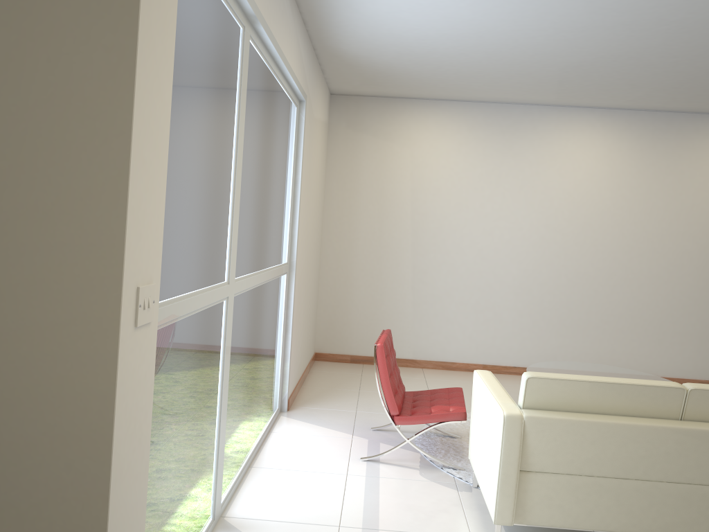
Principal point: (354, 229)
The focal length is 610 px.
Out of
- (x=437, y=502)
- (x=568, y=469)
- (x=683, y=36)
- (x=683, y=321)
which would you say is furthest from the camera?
(x=683, y=321)

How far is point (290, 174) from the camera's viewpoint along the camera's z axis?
5043mm

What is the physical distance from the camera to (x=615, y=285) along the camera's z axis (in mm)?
7165

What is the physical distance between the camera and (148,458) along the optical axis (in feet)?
5.74

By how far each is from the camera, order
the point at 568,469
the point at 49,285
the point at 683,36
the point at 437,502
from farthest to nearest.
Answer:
the point at 683,36, the point at 437,502, the point at 568,469, the point at 49,285

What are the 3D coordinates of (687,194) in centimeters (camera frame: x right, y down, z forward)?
(387, -40, 713)

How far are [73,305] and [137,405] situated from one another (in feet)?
1.09

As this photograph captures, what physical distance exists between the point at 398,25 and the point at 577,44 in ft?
4.88

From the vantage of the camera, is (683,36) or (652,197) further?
(652,197)

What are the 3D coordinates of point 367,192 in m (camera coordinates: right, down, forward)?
(0.15, -0.45, 7.30)

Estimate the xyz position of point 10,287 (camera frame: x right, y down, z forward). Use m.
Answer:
(-0.85, 0.14, 1.51)

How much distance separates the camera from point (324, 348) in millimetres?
7317

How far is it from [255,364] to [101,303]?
2656 millimetres

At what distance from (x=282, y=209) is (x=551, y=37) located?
2.51 m

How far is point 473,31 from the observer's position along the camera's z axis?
4.81 m

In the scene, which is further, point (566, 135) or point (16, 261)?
point (566, 135)

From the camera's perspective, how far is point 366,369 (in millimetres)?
7014

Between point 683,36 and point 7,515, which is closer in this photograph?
point 7,515

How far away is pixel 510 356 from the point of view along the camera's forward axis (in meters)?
7.22

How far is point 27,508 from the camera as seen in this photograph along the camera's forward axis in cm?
151

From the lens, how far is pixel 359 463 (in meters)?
4.17

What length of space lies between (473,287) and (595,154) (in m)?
2.11

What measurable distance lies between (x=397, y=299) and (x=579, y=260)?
7.16ft
